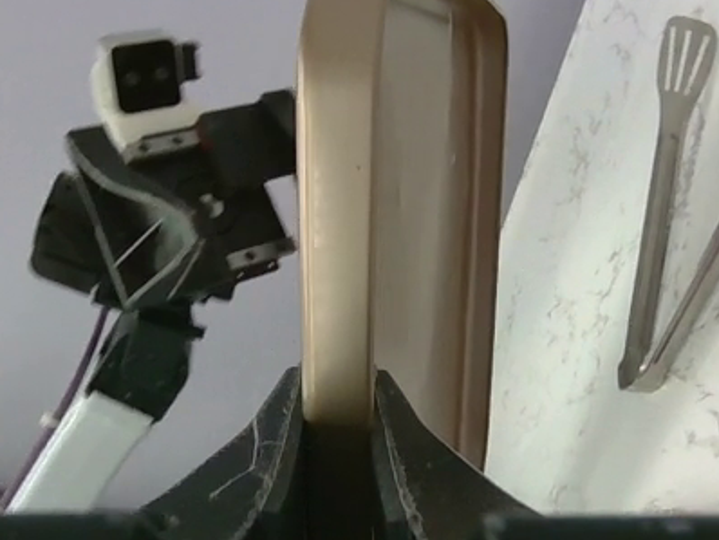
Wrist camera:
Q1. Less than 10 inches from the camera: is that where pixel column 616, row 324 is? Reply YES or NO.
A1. NO

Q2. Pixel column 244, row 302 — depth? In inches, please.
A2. The depth is 33.6 inches.

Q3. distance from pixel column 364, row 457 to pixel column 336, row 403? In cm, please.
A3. The distance is about 1.0 centimeters.

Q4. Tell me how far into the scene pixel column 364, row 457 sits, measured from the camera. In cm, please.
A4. About 11.0 centimeters from the camera.

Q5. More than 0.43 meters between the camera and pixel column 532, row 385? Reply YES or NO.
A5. YES

